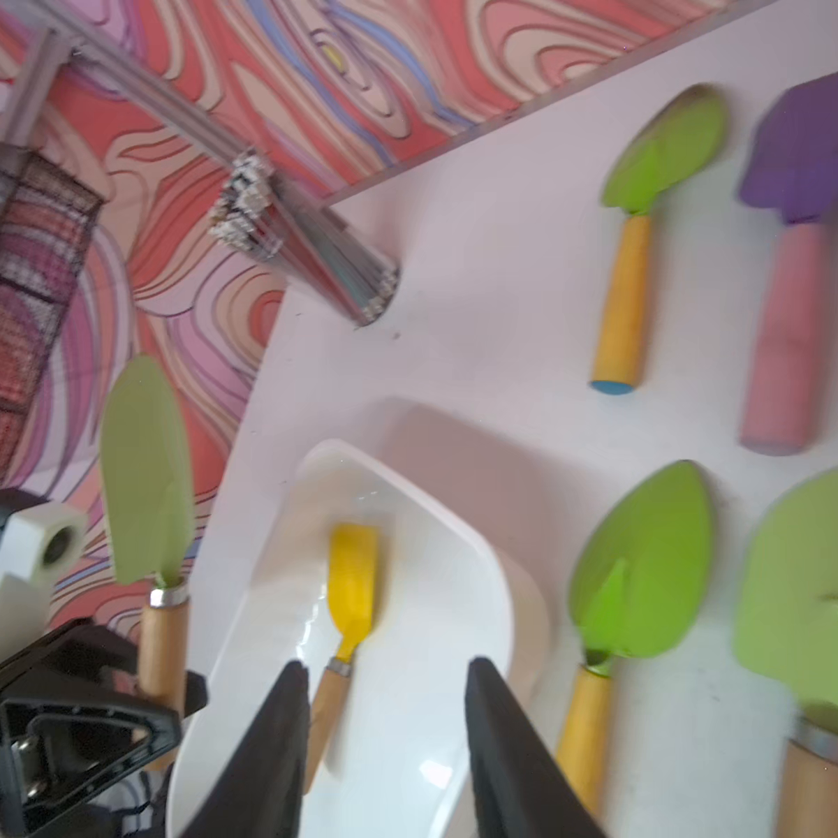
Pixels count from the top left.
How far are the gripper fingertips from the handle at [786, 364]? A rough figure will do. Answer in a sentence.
The straight-line distance between the gripper tips and the handle at [786, 364] is 9 inches.
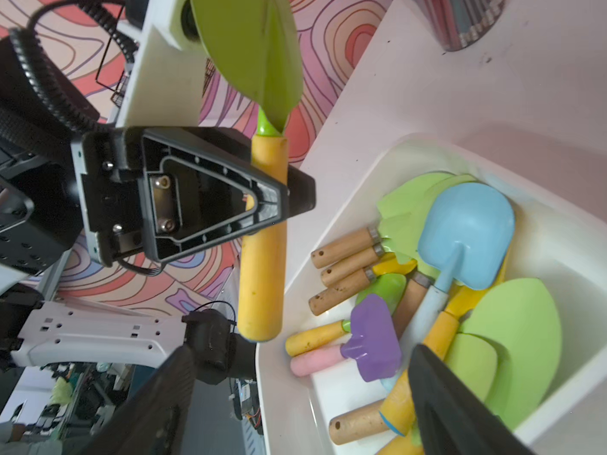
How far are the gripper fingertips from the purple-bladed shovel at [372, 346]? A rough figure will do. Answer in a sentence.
The straight-line distance between the gripper tips and the purple-bladed shovel at [372, 346] is 9 inches.
